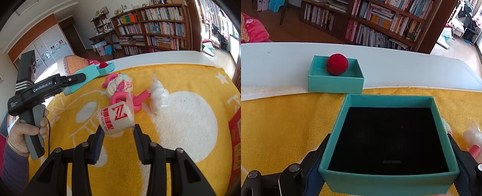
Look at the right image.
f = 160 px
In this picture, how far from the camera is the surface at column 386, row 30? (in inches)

about 57.8 inches

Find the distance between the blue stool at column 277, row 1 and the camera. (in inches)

about 79.1 inches

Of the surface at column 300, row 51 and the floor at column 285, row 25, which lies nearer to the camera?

the surface at column 300, row 51

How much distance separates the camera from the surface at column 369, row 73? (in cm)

about 32.7 centimetres

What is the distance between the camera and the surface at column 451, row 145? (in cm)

about 8.8 centimetres

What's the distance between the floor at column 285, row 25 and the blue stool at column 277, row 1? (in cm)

about 80.2 centimetres

